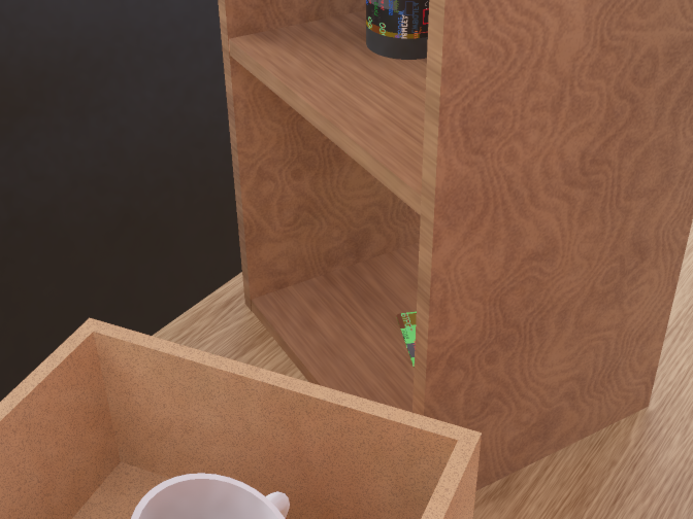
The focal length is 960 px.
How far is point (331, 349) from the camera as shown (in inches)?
29.54

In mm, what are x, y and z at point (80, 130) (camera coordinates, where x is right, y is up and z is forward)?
(-295, 144, 1075)

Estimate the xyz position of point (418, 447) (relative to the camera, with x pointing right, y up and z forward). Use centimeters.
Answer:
(4.0, -10.6, 53.8)

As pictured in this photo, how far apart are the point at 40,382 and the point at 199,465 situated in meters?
0.125

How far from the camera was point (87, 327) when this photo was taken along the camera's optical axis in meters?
0.605

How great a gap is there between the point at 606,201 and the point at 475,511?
0.740 feet

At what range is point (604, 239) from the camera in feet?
1.891

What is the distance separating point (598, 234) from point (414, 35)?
181 mm

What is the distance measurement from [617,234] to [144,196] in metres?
0.743

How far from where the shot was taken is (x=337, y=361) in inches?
29.06

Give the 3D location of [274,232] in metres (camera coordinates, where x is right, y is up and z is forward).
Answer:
(-0.058, 0.022, 0.780)

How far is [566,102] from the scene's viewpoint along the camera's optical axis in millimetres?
498

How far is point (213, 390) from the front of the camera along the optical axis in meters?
0.585

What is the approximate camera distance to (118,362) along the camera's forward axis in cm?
61.0

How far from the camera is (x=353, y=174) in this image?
791mm

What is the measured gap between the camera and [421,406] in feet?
1.878
